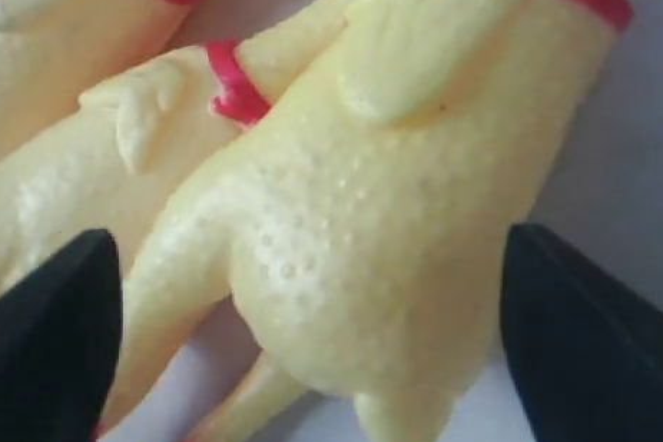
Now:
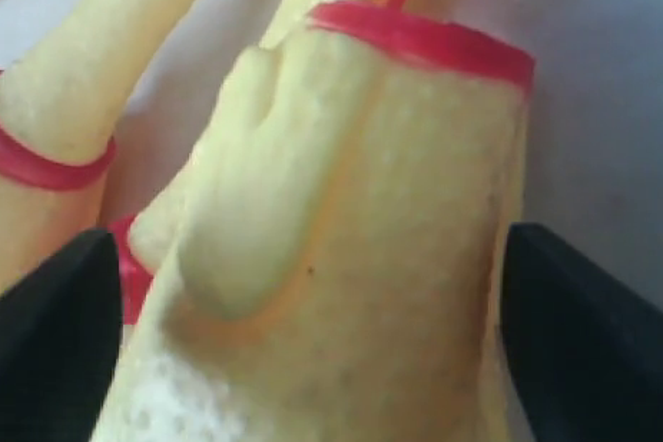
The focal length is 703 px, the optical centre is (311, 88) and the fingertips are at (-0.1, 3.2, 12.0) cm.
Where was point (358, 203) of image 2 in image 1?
[492, 74]
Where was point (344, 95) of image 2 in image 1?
out of view
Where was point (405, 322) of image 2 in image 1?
[501, 163]
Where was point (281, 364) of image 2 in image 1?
[406, 161]
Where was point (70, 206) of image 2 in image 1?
[168, 17]
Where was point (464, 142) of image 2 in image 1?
[576, 59]
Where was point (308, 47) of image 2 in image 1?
out of view
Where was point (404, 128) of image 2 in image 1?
[540, 34]
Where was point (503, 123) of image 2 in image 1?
[603, 57]
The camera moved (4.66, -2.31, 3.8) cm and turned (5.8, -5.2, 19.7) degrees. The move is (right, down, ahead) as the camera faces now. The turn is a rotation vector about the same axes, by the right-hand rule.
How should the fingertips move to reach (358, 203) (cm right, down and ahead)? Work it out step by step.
Match in image 1: (492, 74)
Lens distortion: small
With the camera's turn undone = (492, 74) rotated by (-5.8, 5.2, -19.7) degrees = (557, 72)
Parallax in x = 557 - 358 = 199 px
Pixels from centre = 557 - 311 = 246 px
Depth = (focal length * move right - pixels from centre * move ahead) / parallax = (703 * 4.66 - 246 * 3.8) / 199 = (3275.98 - 934.8) / 199 = 2341.18 / 199 = 11.8 cm
Right of the camera = (x - centre x) * depth / focal length = (358 - 311) * 11.8 / 703 = 0.8 cm
Down from the camera = (y - centre y) * depth / focal length = (203 - 88) * 11.8 / 703 = 1.9 cm
From the fingertips = (right, down, depth) - fingertips = (0.8, 1.9, 11.8) - (-0.1, 3.2, 12.0) = (0.9, -1.3, -0.2) cm
Between the fingers? maybe
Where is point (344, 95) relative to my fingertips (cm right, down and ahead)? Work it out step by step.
Match in image 1: out of view, so can't triangulate
Depth by eye: about 12.3 cm
Right of the camera = (x - centre x) * depth / focal length = (344 - 311) * 12.3 / 703 = 0.6 cm
Down from the camera = (y - centre y) * depth / focal length = (95 - 88) * 12.3 / 703 = 0.1 cm
From the fingertips = (right, down, depth) - fingertips = (0.6, 0.1, 12.3) - (-0.1, 3.2, 12.0) = (0.7, -3.1, 0.3) cm
Between the fingers? no
